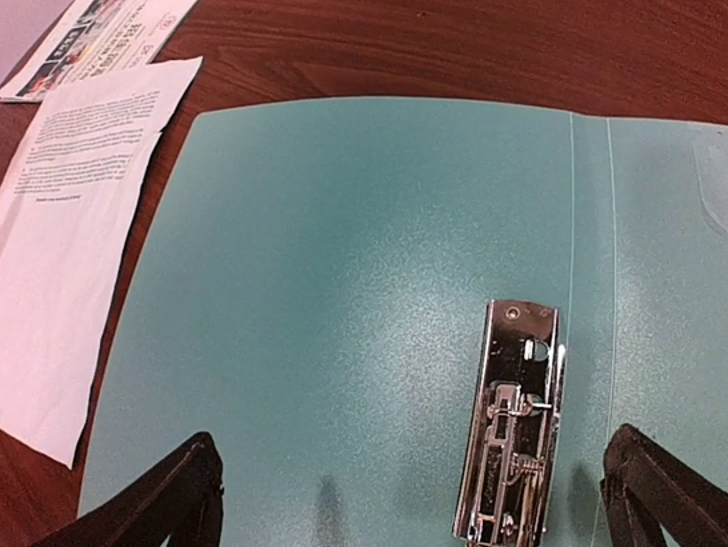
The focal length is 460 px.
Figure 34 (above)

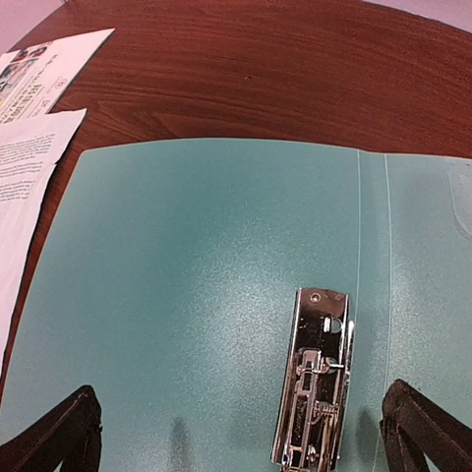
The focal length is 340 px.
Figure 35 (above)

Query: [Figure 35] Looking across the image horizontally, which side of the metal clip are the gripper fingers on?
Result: Left.
